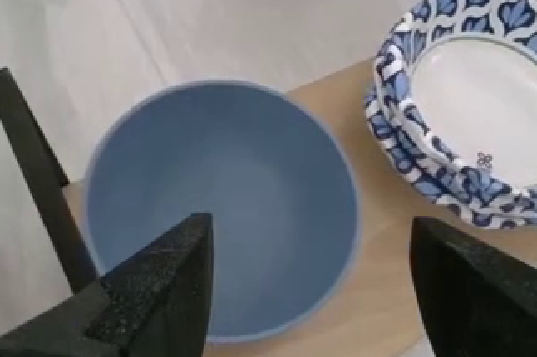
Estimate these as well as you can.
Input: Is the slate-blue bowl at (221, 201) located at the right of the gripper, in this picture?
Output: No
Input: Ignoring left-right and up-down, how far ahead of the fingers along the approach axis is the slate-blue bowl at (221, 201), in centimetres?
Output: The slate-blue bowl at (221, 201) is 19.6 centimetres ahead.
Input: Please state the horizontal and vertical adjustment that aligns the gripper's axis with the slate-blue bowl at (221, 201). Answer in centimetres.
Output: The gripper should go 3.9 centimetres left and 9.1 centimetres down.
